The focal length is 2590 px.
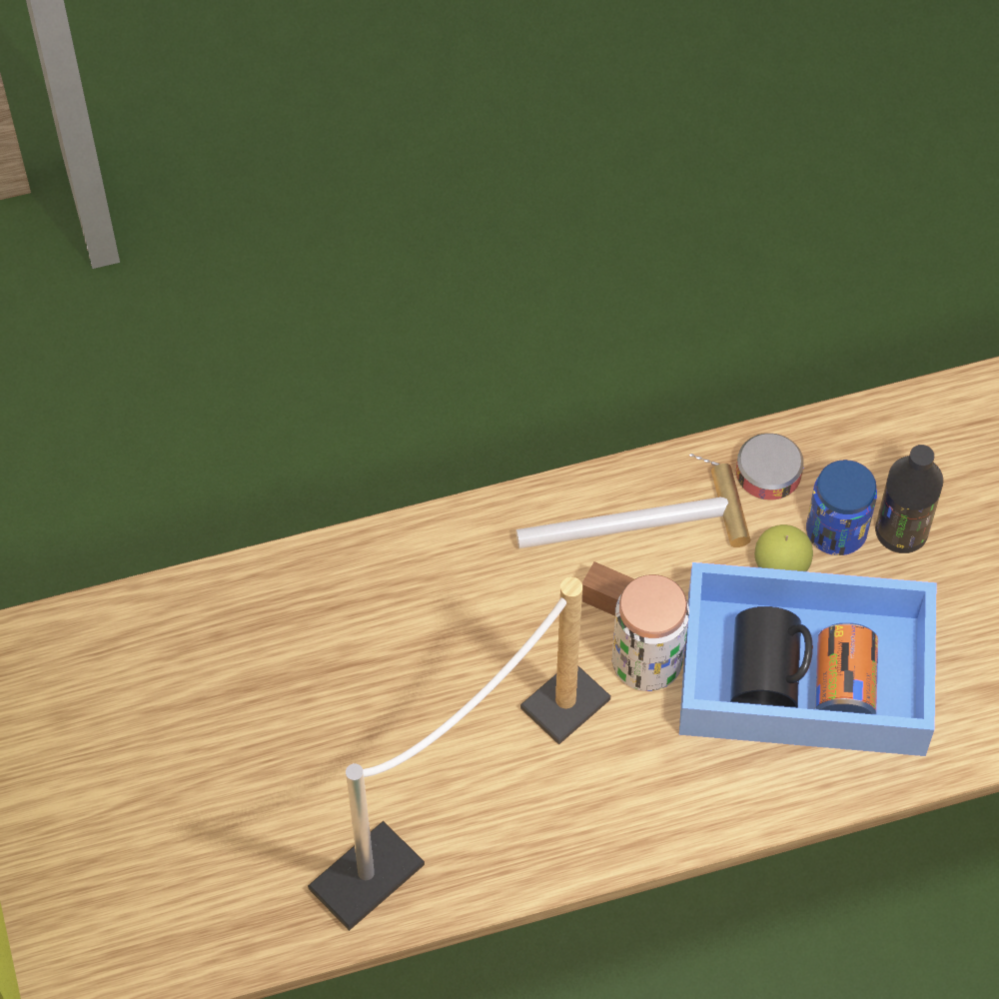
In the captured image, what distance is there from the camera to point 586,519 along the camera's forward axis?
3.28 metres

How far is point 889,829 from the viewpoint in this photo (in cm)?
398.3

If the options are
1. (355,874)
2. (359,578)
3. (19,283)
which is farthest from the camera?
(19,283)

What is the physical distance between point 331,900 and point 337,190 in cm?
187.5

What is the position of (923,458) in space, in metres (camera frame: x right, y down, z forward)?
(0.515, -0.050, 3.142)

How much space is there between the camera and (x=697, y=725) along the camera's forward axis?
123.28 inches

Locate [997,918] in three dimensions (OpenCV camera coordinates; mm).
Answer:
(752, 633, 3910)

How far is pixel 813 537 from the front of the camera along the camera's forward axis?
10.743ft

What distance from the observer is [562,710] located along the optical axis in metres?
3.16

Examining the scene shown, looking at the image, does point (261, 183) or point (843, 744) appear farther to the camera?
point (261, 183)

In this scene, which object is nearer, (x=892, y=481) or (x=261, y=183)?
(x=892, y=481)

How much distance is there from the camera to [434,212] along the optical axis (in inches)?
180.30

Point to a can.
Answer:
[847,669]

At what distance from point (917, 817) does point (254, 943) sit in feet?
4.42

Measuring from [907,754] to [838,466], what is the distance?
36.6 centimetres

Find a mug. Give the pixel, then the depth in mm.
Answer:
(768, 656), 3117 mm

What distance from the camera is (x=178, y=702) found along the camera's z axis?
10.433 ft

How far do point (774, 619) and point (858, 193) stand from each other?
1.64 m

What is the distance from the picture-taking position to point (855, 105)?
4702mm
